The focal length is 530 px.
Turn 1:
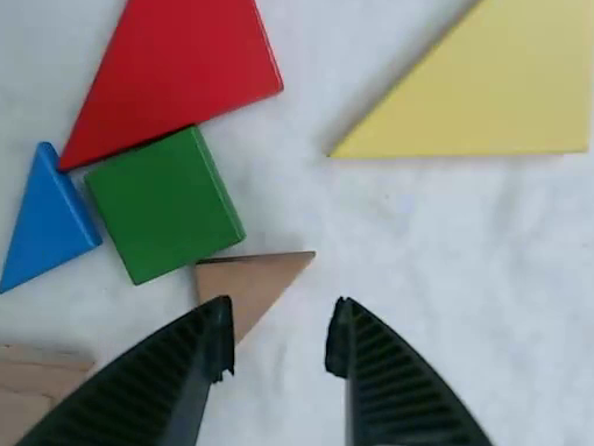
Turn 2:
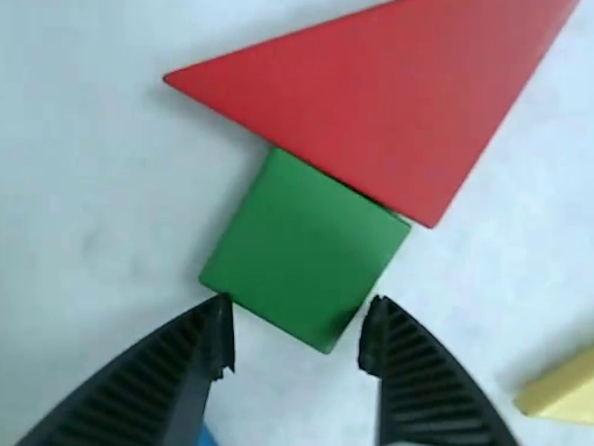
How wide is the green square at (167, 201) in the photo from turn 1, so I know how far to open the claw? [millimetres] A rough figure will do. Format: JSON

{"result_mm": 37}

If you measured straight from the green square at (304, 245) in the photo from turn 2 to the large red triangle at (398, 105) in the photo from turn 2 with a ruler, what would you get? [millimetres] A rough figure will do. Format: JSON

{"result_mm": 38}

